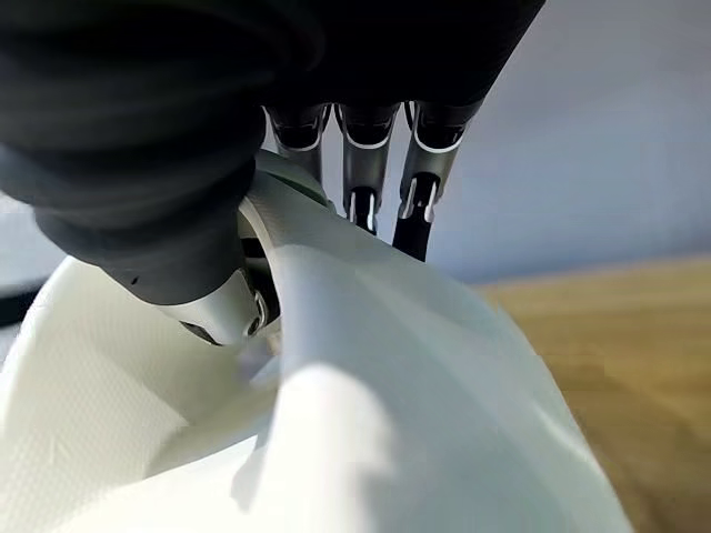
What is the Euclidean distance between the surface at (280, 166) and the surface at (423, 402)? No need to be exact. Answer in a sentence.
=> The vector from the surface at (280, 166) to the surface at (423, 402) has a length of 76 mm.
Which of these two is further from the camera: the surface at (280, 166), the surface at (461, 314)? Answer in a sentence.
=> For the surface at (280, 166) versus the surface at (461, 314), the deeper object is the surface at (280, 166).
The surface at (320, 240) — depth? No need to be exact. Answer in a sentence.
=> The depth of the surface at (320, 240) is 72 mm.
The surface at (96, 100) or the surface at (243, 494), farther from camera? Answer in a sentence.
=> In terms of distance to the camera, between the surface at (96, 100) and the surface at (243, 494) the larger belongs to the surface at (243, 494).
